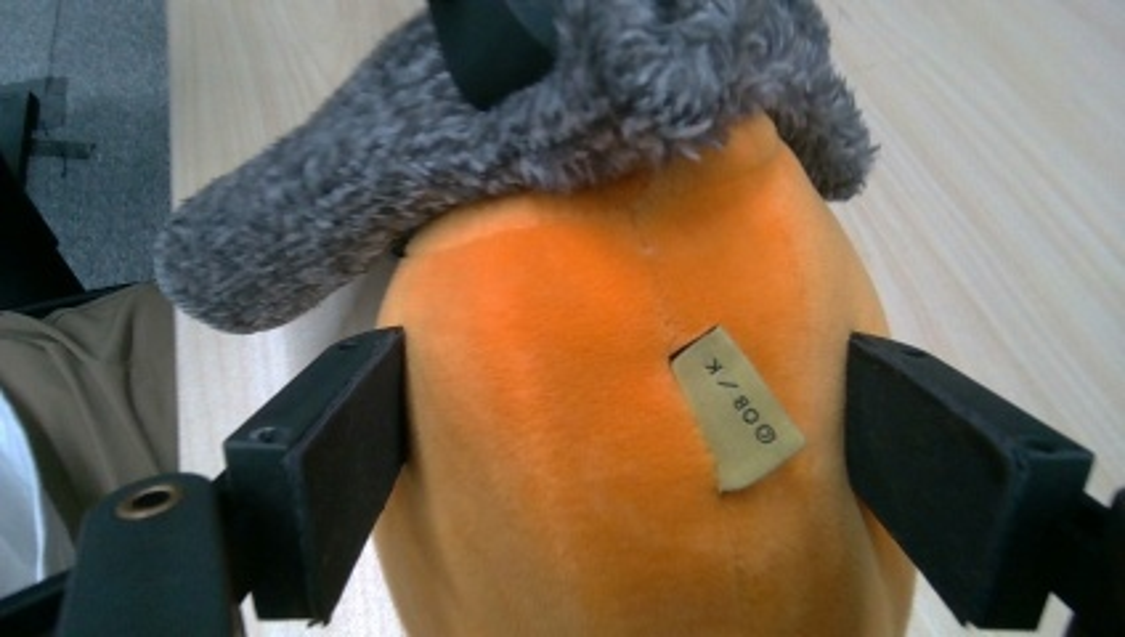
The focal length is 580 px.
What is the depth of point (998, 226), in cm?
24.9
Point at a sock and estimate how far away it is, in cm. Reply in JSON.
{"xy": [531, 147], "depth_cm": 8.3}
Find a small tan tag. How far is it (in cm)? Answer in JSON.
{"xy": [736, 407], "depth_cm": 9.2}
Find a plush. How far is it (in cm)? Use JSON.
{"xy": [585, 439], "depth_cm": 8.9}
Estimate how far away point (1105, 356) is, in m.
0.220
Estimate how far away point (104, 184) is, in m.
1.049
